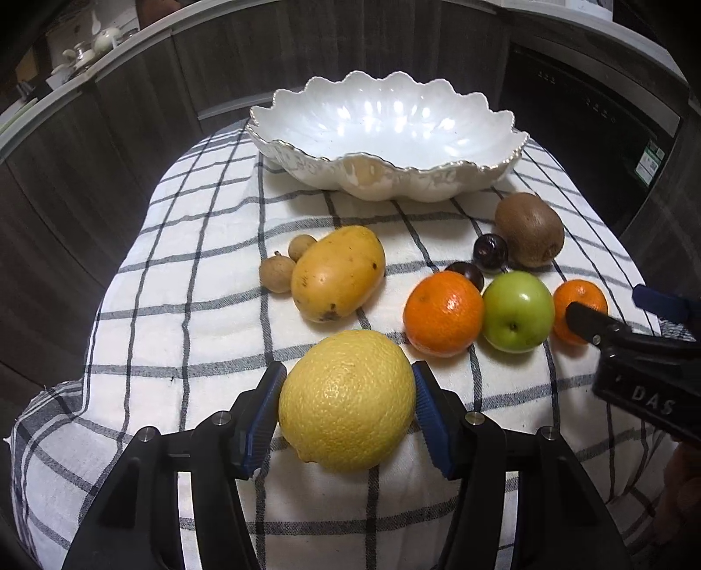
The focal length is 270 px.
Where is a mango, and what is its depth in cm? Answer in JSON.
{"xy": [338, 273], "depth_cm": 14.5}
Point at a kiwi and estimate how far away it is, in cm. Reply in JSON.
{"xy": [529, 229], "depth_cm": 15.5}
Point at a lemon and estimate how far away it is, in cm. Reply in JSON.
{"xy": [347, 400], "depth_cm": 8.4}
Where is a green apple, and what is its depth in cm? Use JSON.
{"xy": [518, 310], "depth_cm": 12.0}
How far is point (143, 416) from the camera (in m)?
0.132
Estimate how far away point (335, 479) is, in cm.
11.6
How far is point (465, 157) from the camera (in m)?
0.251
